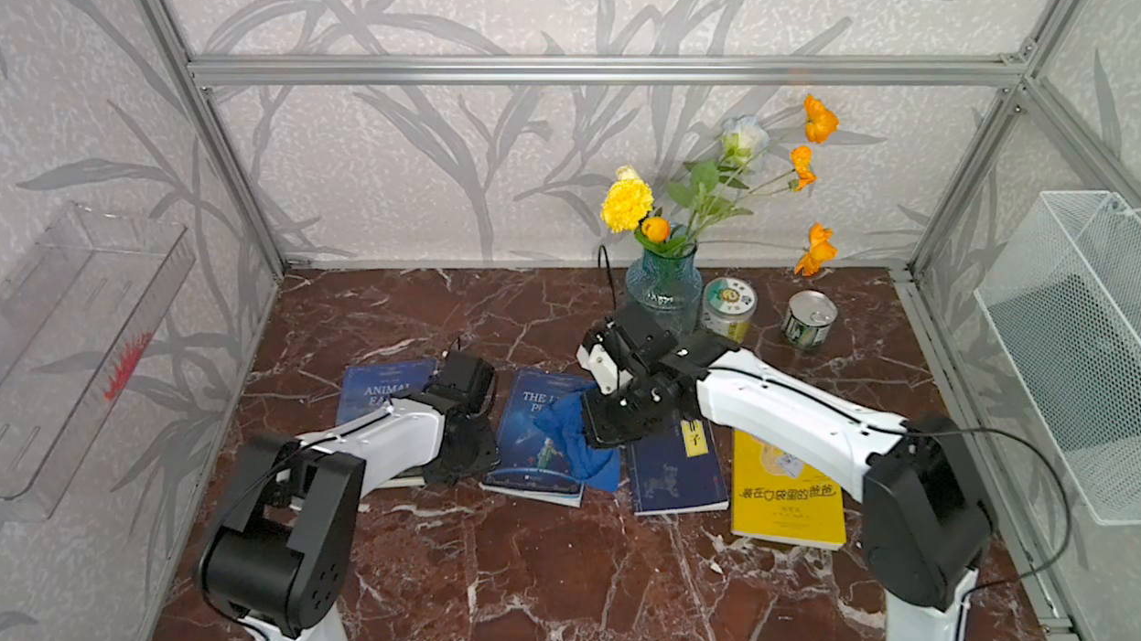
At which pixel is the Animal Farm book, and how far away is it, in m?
(363, 388), 1.055 m
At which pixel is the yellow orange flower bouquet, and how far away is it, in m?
(823, 249), 0.918 m
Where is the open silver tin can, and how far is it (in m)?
(810, 317), 1.088 m
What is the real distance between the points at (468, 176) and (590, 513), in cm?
58.2
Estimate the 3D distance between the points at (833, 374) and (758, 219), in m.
0.308
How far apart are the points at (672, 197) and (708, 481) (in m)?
0.416
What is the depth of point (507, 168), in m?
1.120
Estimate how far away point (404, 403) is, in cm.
68.9
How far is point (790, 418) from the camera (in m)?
0.564
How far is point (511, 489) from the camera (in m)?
0.939
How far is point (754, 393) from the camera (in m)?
0.599
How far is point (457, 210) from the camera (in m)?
1.183
